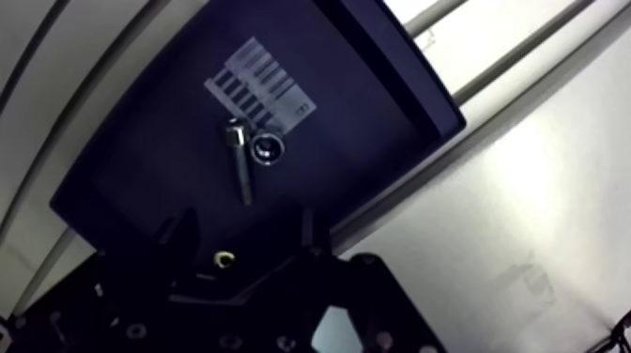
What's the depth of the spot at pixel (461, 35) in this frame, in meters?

Approximately 0.177 m.

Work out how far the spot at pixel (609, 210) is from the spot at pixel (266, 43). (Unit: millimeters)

I'd say 297 mm.

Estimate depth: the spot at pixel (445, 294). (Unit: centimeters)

It's 24.9 cm away.

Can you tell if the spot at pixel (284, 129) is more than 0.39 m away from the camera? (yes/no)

no

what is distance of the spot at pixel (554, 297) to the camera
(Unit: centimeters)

26.7 cm from the camera.

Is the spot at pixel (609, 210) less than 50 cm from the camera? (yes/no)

yes

